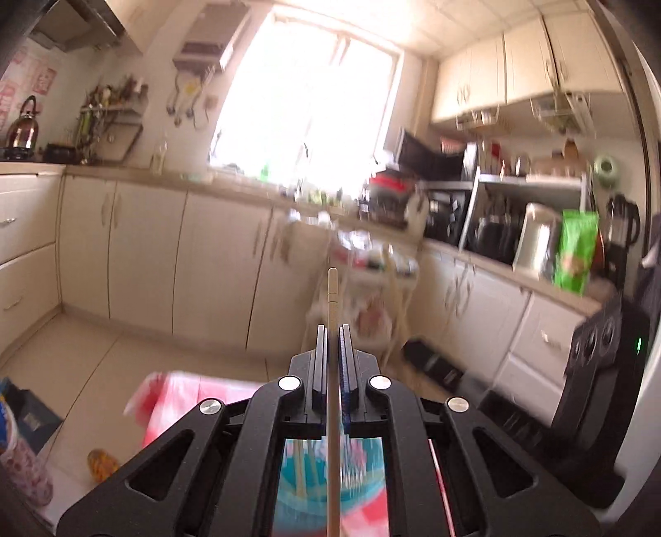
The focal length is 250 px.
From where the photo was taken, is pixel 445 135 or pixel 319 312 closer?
pixel 319 312

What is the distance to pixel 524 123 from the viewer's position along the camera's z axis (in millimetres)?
942

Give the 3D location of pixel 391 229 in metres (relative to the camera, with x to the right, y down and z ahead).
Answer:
(0.295, -0.183, 1.169)

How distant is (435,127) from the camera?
1539mm

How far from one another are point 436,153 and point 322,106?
0.853 meters

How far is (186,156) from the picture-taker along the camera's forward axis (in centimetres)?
125.8

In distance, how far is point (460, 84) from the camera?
119.7 centimetres

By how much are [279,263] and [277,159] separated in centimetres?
80.5

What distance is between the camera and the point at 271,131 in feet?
4.759

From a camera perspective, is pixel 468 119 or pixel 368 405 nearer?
pixel 368 405

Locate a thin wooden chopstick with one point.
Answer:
(332, 297)

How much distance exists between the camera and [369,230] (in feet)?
3.687

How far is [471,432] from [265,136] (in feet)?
5.645

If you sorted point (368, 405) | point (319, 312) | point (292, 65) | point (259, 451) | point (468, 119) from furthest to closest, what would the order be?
point (292, 65), point (468, 119), point (319, 312), point (368, 405), point (259, 451)

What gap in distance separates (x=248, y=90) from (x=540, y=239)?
1.843 metres

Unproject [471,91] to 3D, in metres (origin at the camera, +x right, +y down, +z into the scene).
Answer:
(0.890, -1.103, 1.113)

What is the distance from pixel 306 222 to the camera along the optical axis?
0.913m

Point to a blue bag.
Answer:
(24, 413)

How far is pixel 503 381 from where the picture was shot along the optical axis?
0.650m

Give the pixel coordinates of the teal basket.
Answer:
(293,491)
